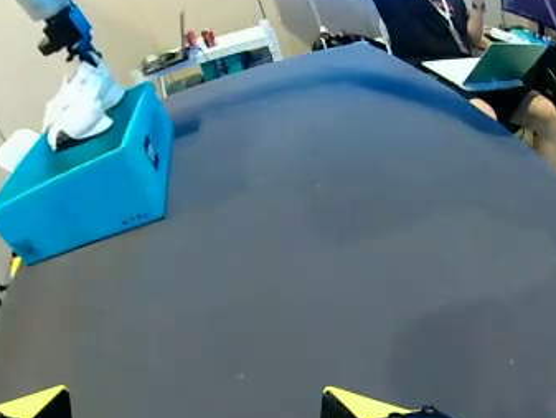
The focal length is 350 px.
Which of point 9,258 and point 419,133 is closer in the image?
point 419,133

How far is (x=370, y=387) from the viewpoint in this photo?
0.278 metres

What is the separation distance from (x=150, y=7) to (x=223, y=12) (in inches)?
19.93

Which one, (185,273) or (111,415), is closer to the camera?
(111,415)

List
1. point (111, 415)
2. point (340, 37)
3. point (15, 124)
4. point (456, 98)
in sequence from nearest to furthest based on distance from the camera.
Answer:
point (111, 415)
point (456, 98)
point (340, 37)
point (15, 124)

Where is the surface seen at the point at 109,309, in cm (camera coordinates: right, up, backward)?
(-22.0, -13.1, -40.8)

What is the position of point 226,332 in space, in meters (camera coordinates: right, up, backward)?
(-0.052, -0.131, -0.352)

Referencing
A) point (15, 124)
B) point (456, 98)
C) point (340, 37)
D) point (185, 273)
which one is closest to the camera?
point (185, 273)

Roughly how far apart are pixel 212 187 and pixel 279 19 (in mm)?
2038

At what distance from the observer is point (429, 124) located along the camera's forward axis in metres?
0.591

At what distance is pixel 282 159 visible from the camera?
23.31 inches

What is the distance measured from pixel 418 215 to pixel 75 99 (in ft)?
1.867

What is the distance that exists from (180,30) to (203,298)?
2.314 metres

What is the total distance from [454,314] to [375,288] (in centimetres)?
9.3

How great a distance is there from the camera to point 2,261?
1677mm

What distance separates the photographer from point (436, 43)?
1.282 metres

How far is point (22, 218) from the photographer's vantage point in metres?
0.465

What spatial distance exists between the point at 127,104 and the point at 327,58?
594 millimetres

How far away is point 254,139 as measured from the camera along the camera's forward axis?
0.668 meters

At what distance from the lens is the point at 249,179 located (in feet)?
1.862

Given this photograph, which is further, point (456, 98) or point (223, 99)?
point (223, 99)

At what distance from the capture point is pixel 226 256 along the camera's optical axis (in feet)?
1.446

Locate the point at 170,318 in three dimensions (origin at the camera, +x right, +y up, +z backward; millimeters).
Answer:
(-124, -127, -381)
